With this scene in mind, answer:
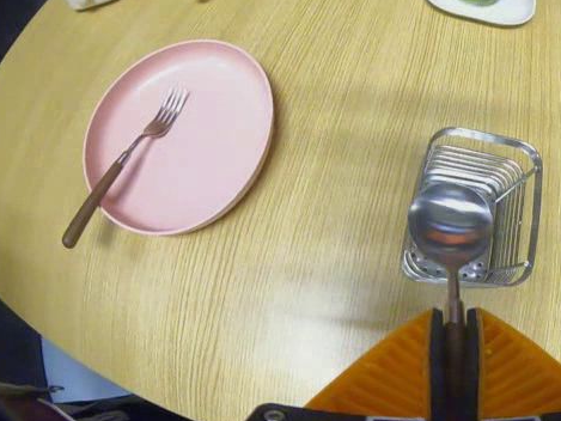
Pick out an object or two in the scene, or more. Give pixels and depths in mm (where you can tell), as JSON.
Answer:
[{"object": "wire cutlery holder", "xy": [516, 208]}, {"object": "plate", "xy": [183, 136], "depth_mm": 362}, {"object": "fork", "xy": [101, 189]}]

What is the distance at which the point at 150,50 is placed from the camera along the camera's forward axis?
41.3 centimetres

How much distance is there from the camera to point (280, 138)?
13.64 inches

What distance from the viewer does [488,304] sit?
267mm

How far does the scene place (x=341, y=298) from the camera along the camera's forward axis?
298mm

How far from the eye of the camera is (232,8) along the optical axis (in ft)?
1.333

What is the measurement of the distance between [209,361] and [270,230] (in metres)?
0.142

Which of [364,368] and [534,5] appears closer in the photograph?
[364,368]

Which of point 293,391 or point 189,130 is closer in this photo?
point 293,391

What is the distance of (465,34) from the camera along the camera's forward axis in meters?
0.333

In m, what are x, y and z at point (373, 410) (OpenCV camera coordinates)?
(0.017, 0.060, 0.088)

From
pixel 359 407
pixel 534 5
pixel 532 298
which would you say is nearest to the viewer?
pixel 359 407

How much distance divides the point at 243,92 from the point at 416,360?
314mm

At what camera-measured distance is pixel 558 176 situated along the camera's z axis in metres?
0.275

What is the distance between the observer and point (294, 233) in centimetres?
32.0

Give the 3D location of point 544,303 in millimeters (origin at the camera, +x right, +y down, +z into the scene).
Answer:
(199, 95, 254)

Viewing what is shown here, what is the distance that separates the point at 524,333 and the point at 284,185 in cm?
24.0

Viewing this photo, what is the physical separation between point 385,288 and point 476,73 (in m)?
0.248
